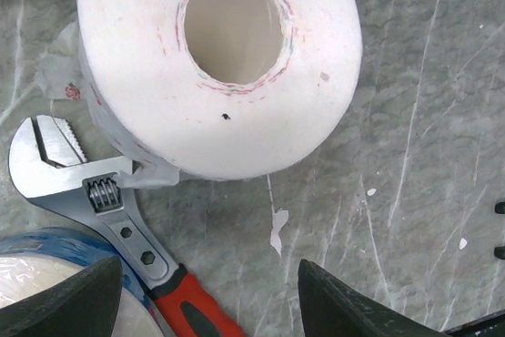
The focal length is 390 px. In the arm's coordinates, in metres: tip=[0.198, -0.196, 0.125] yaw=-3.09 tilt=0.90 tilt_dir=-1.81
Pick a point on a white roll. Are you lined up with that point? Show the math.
White roll: at (221, 77)
Spot straight below the gripper: (158, 241)
Offset right in the image ≈ 0.005 m
Offset up in the image ≈ 0.072 m
Image right, in the arm's axes = (cos(yaw), sin(yaw)) = (cos(-3.09), sin(-3.09)) = (-0.999, -0.052)
Image up, in the arm's axes = (-sin(yaw), cos(yaw)) = (0.052, -0.999)
Move = offset right · image right + offset up · image up = 0.005 · (-0.999, -0.052) + 0.072 · (0.052, -0.999) = (-0.001, -0.072) m
New position = tip + move = (0.198, -0.196) + (-0.001, -0.072) = (0.197, -0.268) m
Length of the move = √((-0.001)² + (-0.072)²) = 0.072 m
Lined up (within 0.02 m)? 0.072 ≥ 0.02, so no
